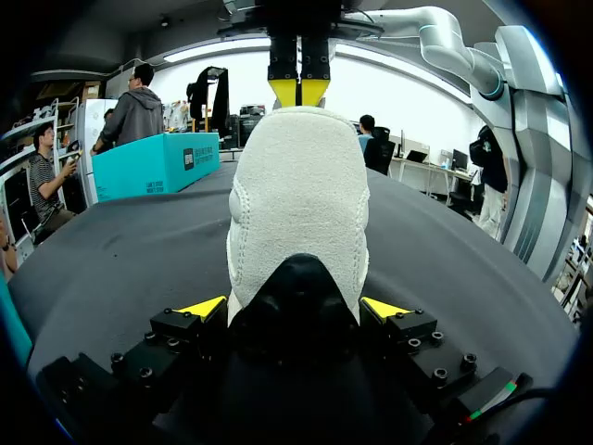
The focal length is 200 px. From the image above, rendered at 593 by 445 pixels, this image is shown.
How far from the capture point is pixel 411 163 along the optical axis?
8.899ft

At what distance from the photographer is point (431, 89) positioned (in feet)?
8.08

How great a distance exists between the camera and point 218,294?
0.14 meters

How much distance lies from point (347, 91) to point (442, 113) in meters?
2.21

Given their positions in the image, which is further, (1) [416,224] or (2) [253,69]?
(2) [253,69]

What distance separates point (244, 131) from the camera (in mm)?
2419

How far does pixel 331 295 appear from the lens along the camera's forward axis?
7.3cm

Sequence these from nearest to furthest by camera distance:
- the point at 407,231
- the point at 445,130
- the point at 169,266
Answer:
the point at 169,266
the point at 407,231
the point at 445,130

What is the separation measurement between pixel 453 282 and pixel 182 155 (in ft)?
1.82

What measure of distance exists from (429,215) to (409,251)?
0.584 feet

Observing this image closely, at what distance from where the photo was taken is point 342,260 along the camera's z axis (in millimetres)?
80

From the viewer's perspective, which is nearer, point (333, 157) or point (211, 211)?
point (333, 157)

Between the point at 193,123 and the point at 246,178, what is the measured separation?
2.81 meters

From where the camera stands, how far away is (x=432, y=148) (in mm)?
3021

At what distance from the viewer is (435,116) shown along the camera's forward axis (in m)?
2.72

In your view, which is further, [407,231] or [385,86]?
[385,86]

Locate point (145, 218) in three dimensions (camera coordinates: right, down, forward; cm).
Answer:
(-25.2, -1.5, 25.8)

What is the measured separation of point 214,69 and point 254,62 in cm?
103.7

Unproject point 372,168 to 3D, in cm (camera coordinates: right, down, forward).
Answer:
(92.0, -70.5, 214.5)

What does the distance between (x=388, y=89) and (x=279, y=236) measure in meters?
3.83

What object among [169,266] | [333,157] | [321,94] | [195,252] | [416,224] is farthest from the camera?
[416,224]

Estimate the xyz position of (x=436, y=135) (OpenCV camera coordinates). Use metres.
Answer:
(2.895, -1.865, 2.897)

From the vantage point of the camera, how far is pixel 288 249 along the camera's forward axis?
0.257 ft
